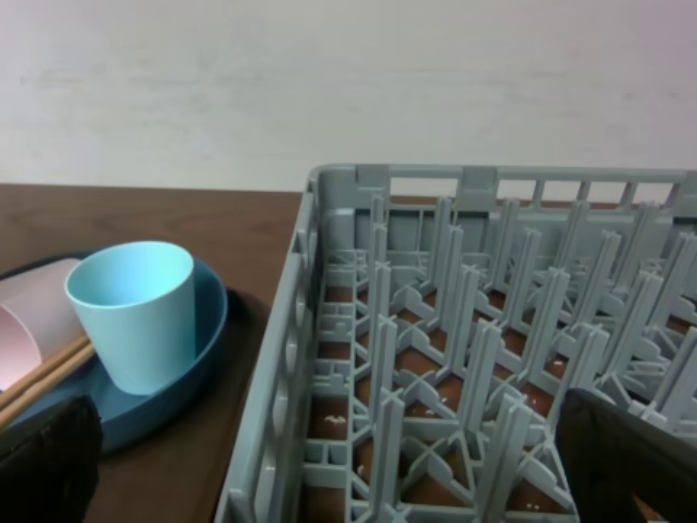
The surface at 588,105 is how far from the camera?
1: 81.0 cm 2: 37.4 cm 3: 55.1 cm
3

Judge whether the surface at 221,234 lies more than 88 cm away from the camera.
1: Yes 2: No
2

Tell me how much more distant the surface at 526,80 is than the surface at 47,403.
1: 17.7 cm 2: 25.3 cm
2

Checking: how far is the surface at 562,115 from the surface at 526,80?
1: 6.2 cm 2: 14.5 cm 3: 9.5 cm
1

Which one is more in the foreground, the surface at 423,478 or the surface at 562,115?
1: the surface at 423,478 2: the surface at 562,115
1

